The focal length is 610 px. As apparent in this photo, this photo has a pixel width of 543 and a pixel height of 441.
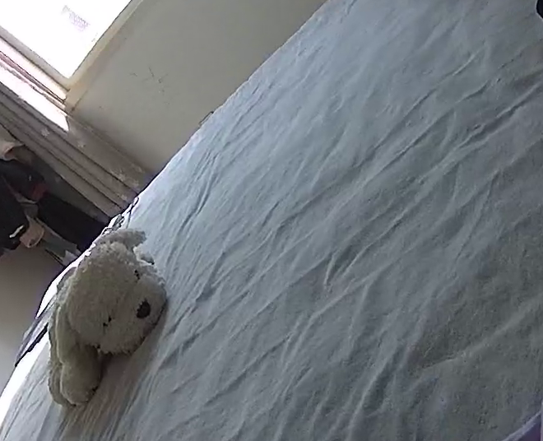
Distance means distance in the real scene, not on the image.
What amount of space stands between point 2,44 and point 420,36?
2.590 metres

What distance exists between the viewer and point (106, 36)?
259.2 cm

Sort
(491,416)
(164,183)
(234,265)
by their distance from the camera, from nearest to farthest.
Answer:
1. (491,416)
2. (234,265)
3. (164,183)

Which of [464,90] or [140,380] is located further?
[140,380]

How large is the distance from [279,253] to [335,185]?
7.1 centimetres

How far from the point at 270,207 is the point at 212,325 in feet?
0.482

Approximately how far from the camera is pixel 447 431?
21.2 cm

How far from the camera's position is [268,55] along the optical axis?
2.538 m

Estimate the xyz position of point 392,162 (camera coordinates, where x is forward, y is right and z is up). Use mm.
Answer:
(439, 86, 43)

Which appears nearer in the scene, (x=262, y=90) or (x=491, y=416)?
(x=491, y=416)

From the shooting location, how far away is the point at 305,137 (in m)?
0.688

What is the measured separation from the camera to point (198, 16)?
2.505m

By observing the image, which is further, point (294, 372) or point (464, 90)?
point (464, 90)

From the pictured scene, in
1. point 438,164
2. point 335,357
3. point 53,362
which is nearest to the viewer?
point 335,357

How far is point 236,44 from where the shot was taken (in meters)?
2.532

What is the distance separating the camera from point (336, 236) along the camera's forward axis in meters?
0.429

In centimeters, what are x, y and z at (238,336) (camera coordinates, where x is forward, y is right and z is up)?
(45.0, -2.5, -8.5)

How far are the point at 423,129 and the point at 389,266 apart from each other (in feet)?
0.454

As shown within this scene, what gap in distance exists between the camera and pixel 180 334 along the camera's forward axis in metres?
0.568

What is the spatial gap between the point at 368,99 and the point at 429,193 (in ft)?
0.821

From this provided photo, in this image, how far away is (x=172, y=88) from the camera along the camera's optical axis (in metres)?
2.656

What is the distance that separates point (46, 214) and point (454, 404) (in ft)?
9.159

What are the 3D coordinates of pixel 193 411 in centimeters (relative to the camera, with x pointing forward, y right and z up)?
(42.4, -5.8, -13.5)
